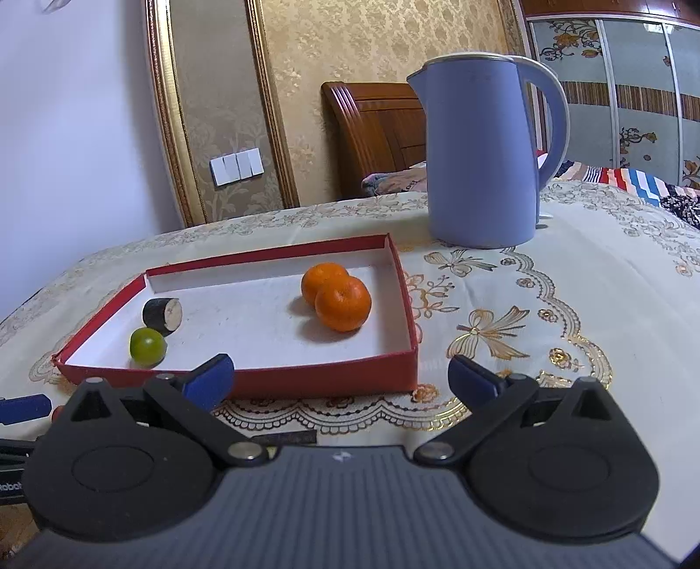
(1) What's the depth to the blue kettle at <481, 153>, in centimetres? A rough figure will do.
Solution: Estimated at 32cm.
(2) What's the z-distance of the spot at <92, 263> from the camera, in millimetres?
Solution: I'd say 631mm.
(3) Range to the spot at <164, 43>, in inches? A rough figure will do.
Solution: That's 28in.
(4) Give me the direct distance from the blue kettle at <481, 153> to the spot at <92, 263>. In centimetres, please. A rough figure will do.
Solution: They're about 83cm apart.
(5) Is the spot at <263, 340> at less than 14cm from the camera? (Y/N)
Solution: N
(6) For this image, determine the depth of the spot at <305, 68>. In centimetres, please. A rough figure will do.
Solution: Looks like 108cm.
